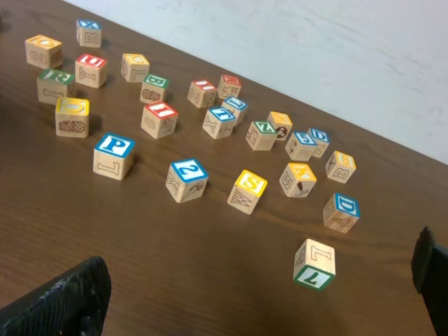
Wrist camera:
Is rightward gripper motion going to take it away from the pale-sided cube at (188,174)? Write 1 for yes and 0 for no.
1
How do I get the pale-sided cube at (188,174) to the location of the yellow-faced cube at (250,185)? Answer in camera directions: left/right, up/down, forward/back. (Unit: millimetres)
61 millimeters to the right, then 12 millimeters down, then 19 millimeters forward.
